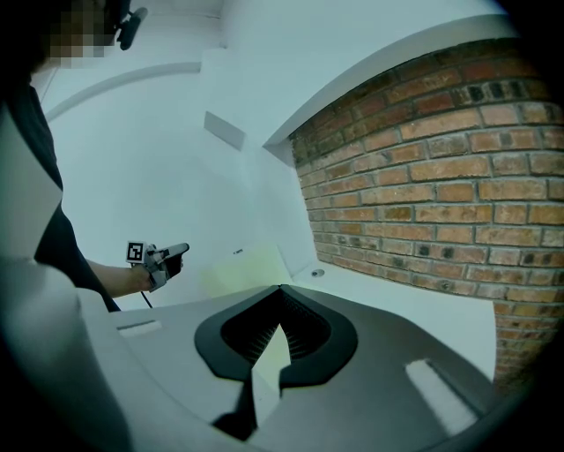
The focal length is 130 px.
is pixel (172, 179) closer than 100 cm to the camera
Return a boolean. true
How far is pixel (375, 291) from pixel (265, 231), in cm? 60.9 cm
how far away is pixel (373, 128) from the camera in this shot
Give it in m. 0.310 m
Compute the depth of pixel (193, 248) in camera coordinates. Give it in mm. 576 mm
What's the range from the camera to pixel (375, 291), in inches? 15.7 in
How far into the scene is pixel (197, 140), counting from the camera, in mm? 551 mm
